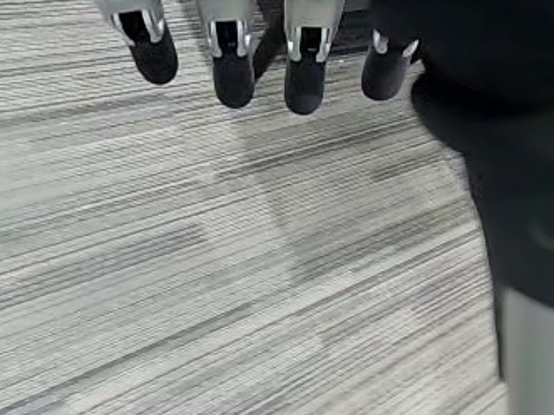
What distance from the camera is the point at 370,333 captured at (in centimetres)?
74.0

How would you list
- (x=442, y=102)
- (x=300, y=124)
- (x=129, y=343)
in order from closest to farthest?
(x=442, y=102)
(x=129, y=343)
(x=300, y=124)

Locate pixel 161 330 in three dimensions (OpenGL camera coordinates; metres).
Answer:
(-0.135, -0.143, -0.625)

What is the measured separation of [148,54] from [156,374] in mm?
519

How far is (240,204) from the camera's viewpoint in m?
0.719

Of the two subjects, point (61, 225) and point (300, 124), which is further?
point (300, 124)

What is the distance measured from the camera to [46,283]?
58.8 centimetres

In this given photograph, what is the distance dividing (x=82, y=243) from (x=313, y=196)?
0.326m

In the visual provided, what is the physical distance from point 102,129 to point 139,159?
6.0cm

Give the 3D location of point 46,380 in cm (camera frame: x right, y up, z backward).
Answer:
(-23.9, -17.9, -56.0)

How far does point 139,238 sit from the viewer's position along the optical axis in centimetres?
64.8

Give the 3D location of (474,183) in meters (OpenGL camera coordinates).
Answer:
(0.025, 0.003, -0.067)

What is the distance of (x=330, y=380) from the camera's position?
2.272 feet

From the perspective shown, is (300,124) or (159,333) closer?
(159,333)

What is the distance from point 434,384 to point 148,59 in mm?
717

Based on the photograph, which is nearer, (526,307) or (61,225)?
(526,307)

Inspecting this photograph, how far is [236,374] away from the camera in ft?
2.119

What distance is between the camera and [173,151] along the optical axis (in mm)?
703

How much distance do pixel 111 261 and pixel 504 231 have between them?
604 millimetres

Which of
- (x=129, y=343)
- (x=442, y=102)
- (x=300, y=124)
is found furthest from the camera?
(x=300, y=124)

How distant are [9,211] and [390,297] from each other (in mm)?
514

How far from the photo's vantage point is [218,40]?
0.157m

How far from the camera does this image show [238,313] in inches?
26.40
